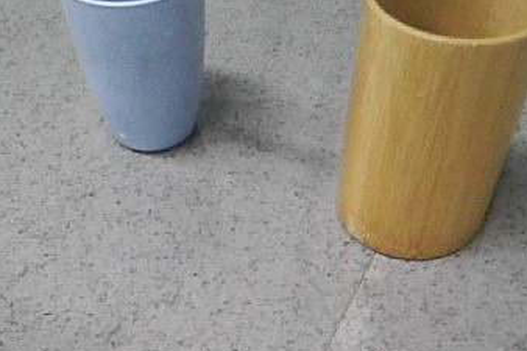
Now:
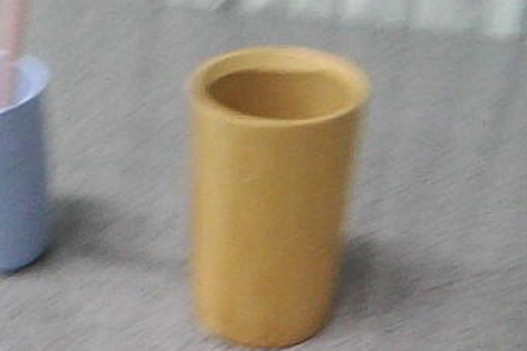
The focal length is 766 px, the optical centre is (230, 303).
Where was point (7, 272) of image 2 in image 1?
[156, 151]
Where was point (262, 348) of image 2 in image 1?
[407, 258]
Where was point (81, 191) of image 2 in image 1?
[231, 66]
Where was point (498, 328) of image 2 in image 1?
out of view
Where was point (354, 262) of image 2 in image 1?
[511, 172]
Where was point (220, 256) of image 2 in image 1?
[382, 164]
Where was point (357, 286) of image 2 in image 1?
[512, 199]
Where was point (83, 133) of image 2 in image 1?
out of view
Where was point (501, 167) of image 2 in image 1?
out of view
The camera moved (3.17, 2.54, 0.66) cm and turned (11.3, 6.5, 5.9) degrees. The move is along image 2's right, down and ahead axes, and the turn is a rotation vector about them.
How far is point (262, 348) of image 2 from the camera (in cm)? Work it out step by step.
Same point in image 1: (407, 258)
Lens distortion: small
With the camera's turn undone = (407, 258) rotated by (-11.3, -6.5, -5.9) degrees = (320, 396)
Parallax in x = 320 − 262 = 58 px
Pixels from centre = 320 − 230 = 90 px
Depth = (focal length × move right − pixels from centre × move ahead) ÷ parallax = (766 × 3.17 − 90 × 0.66) ÷ 58 = (2428.22 − 59.4) ÷ 58 = 2368.82 ÷ 58 = 40.8 cm
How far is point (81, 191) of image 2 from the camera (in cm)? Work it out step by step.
Same point in image 1: (231, 66)
Lens distortion: small
With the camera's turn undone = (231, 66) rotated by (-11.3, -6.5, -5.9) degrees = (129, 228)
Parallax in x = 129 − 81 = 48 px
Pixels from centre = 129 − 230 = -101 px
Depth = (focal length × move right − pixels from centre × move ahead) ÷ parallax = (766 × 3.17 − (-101) × 0.66) ÷ 48 = (2428.22 − (-66.66)) ÷ 48 = 2494.88 ÷ 48 = 52.0 cm
